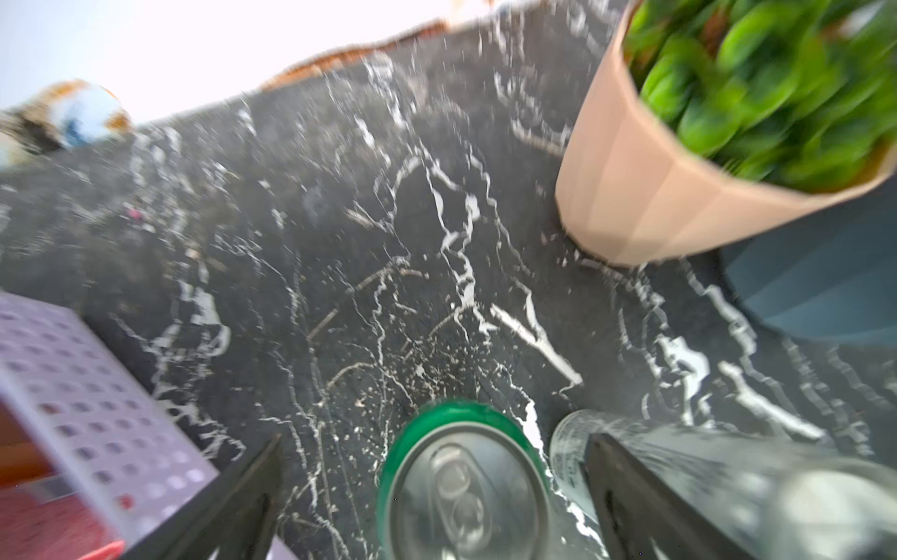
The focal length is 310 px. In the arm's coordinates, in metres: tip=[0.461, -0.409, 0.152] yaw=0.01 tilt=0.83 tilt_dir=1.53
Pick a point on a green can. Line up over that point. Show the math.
Green can: at (462, 498)
Spot straight below the gripper: (436, 444)
Error right in the picture ≈ 0.009 m
Error up in the picture ≈ -0.015 m
Picture right, in the arm's axes = (cos(yaw), sin(yaw)) = (cos(0.01), sin(0.01)) = (1.000, 0.010)
Picture up, in the arm's axes = (-sin(yaw), cos(yaw)) = (-0.010, 1.000)
Move = error right × picture right + error up × picture up = 0.009 × (1.000, 0.010) + (-0.015) × (-0.010, 1.000) = (0.009, -0.015) m
Target = tip + move = (0.461, -0.409) + (0.009, -0.015) = (0.470, -0.424) m
Length of the move = √(0.009² + (-0.015)²) = 0.017 m
Lined up before the move (within 0.02 m)? 0.017 < 0.02, so yes
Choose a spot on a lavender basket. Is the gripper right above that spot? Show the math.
Lavender basket: at (135, 469)
Spot straight below the gripper: (436, 444)
Error right in the picture ≈ -0.143 m
Error up in the picture ≈ -0.016 m
Picture right, in the arm's axes = (cos(yaw), sin(yaw)) = (cos(0.01), sin(0.01)) = (1.000, 0.010)
Picture up, in the arm's axes = (-sin(yaw), cos(yaw)) = (-0.010, 1.000)
Move = error right × picture right + error up × picture up = -0.143 × (1.000, 0.010) + (-0.016) × (-0.010, 1.000) = (-0.143, -0.017) m
Target = tip + move = (0.461, -0.409) + (-0.143, -0.017) = (0.318, -0.426) m
Length of the move = √((-0.143)² + (-0.017)²) = 0.144 m
Lined up (within 0.02 m)? 0.144 ≥ 0.02, so no
